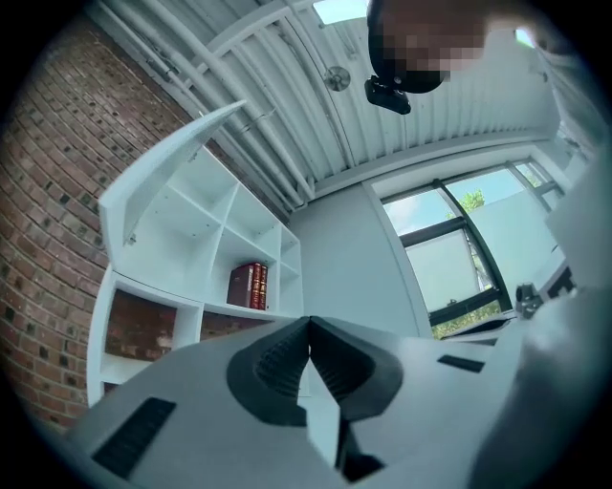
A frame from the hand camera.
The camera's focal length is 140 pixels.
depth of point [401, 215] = 1.56 m.
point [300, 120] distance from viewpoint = 1.23 m.
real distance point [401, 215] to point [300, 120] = 1.56 m.
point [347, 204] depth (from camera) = 1.59 m.
